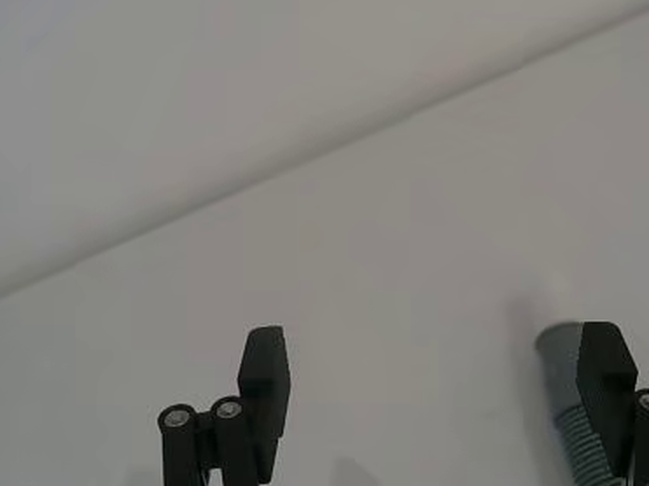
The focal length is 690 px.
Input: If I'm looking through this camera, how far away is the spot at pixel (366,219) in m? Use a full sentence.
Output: The z-distance from the camera to the spot at pixel (366,219) is 0.326 m.
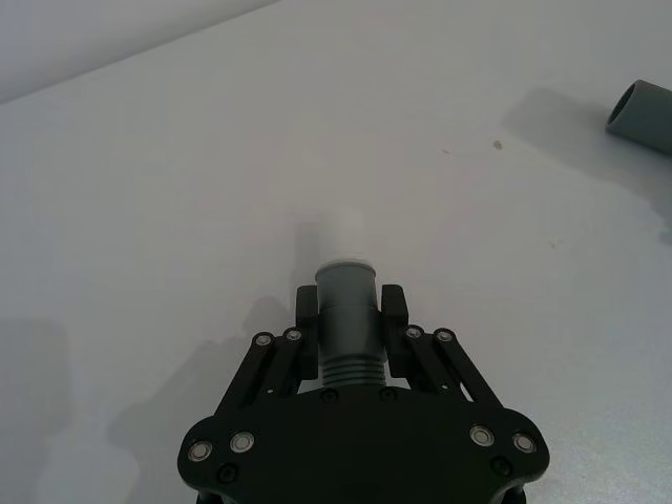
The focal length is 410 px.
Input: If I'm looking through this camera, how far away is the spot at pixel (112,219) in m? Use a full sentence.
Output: The z-distance from the camera to the spot at pixel (112,219) is 0.217 m.
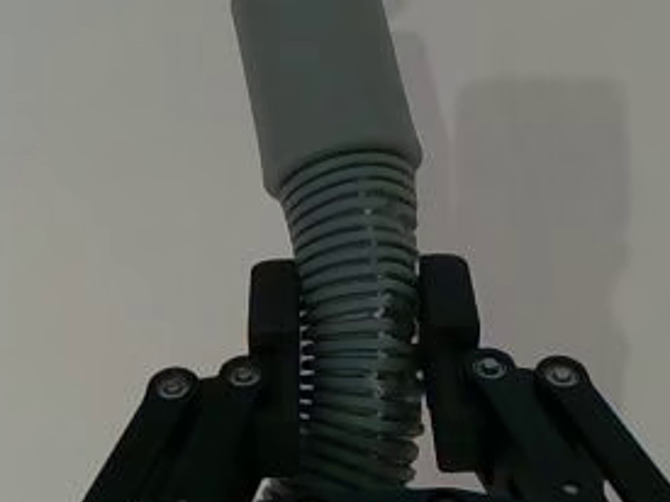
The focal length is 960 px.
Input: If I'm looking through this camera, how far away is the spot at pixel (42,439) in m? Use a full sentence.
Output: The z-distance from the camera to the spot at pixel (42,439) is 0.248 m.
